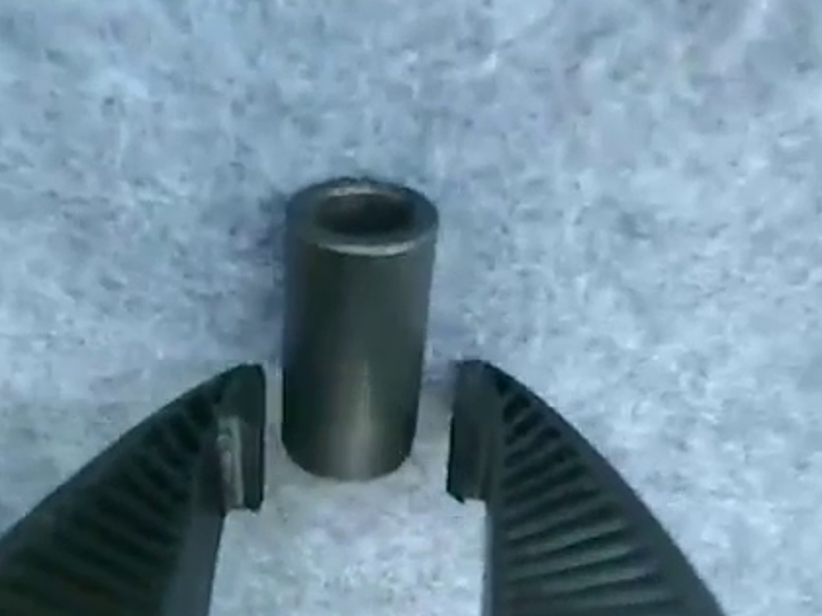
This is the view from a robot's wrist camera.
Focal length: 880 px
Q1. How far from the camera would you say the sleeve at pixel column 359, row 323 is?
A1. Close to 104 millimeters.

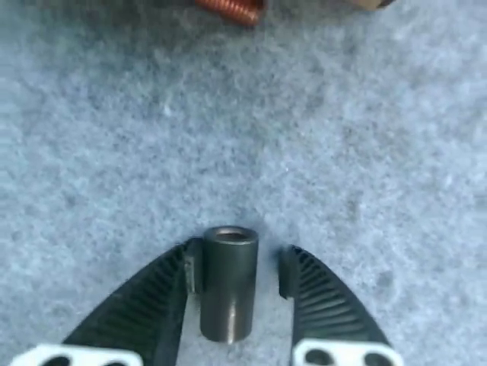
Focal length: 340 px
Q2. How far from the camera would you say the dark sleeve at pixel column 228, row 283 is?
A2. Close to 106 millimeters.

